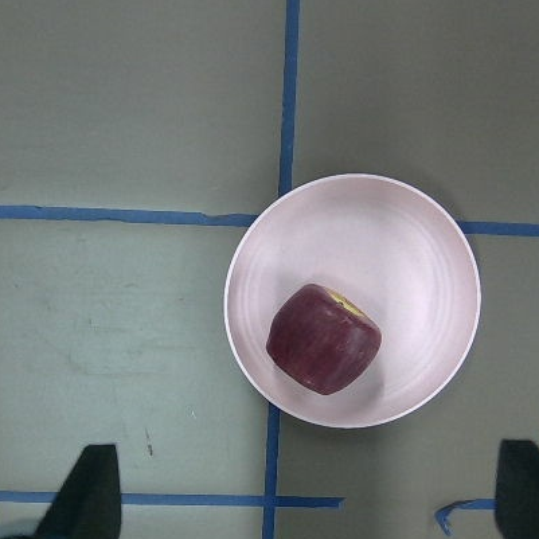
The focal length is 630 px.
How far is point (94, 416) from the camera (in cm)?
51.6
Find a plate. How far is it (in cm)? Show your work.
Location: (413, 270)
Endpoints: (223, 301), (480, 301)
Span in pixels = 480 - 223 = 257 px
True span ≈ 19.7 cm
Depth = focal length × true span / span in pixels = 630 × 19.7 / 257 = 48.3 cm
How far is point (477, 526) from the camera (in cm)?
54.8
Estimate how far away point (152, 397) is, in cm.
51.4
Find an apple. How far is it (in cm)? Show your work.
Location: (321, 339)
Endpoints: (280, 308), (361, 373)
Span in pixels = √((361 - 280)² + (373 - 308)²) = 104 px
True span ≈ 7.5 cm
Depth = focal length × true span / span in pixels = 630 × 7.5 / 104 = 45.4 cm
